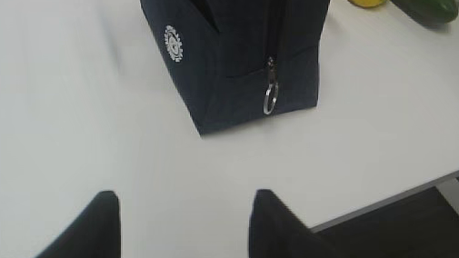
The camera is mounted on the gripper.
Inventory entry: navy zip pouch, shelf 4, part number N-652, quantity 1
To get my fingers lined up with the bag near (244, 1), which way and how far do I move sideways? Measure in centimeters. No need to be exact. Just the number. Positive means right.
+4
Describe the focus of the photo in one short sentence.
The photo is slightly soft, and the gripper's fingers at the bottom are blurry.
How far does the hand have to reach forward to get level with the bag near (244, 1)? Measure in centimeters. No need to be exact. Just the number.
22
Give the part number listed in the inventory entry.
N-652
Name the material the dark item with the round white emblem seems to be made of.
Fabric, perhaps canvas.
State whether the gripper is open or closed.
It is open.
